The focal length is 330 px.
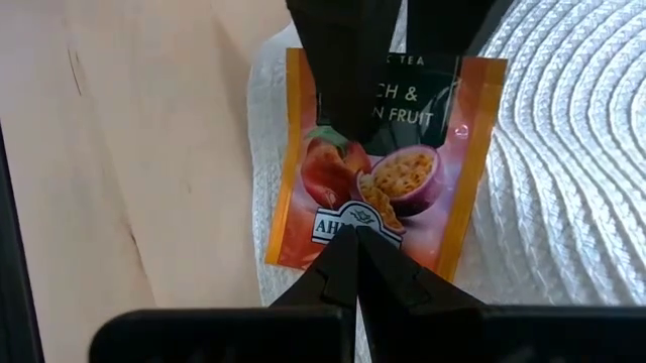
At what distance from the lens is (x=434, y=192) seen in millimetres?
107

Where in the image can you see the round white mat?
(565, 151)

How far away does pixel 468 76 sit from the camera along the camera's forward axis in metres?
0.104

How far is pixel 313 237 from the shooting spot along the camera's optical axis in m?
0.113

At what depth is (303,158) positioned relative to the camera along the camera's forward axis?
0.381 feet

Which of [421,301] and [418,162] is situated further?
[418,162]

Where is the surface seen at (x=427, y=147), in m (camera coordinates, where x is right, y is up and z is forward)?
(0.032, 0.011, 0.107)

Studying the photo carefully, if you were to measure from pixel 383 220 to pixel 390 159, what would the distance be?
2.0 centimetres

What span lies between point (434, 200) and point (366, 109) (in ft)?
0.120

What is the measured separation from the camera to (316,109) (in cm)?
11.3

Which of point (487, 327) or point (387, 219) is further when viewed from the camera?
point (387, 219)

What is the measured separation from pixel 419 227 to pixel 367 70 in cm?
5.2

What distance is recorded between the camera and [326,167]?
0.114m

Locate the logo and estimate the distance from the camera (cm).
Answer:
(355, 213), 11.1 cm

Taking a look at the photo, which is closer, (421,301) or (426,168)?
(421,301)

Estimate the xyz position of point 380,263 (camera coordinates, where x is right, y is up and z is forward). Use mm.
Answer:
(12, -19, 76)

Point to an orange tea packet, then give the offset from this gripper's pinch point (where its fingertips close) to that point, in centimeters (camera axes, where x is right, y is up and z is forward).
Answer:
(379, 171), offset (0.6, 2.2, 0.0)

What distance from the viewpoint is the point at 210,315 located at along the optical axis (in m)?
0.035

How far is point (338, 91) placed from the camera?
99 mm

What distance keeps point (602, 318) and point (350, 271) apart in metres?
0.045
